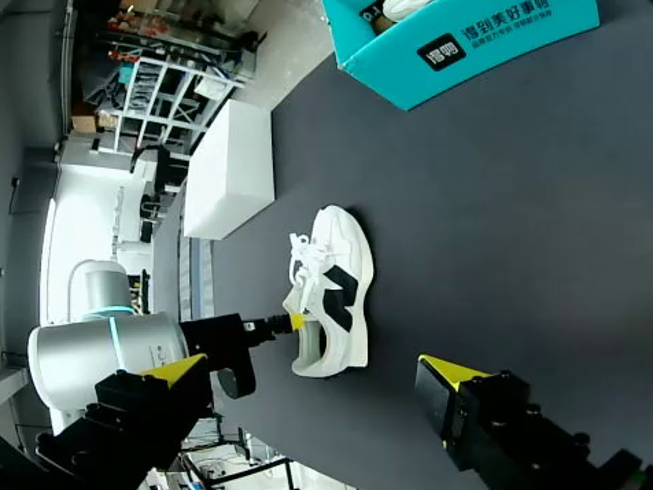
Depth to the surface at (273, 98), please. Answer in inches. Return JSON. -> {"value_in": 99}
Depth to the surface at (217, 175), please. Answer in inches. Return JSON. -> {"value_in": 27}
Depth to the surface at (280, 69), please. Answer in inches. Return JSON. -> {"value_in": 98}
Depth to the surface at (469, 54), please. Answer in inches. Return JSON. -> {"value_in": 12}
Depth to the surface at (91, 221), please. Answer in inches. Return JSON. -> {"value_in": 137}
Depth to the surface at (276, 172), please. Answer in inches. Return JSON. -> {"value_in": 29}
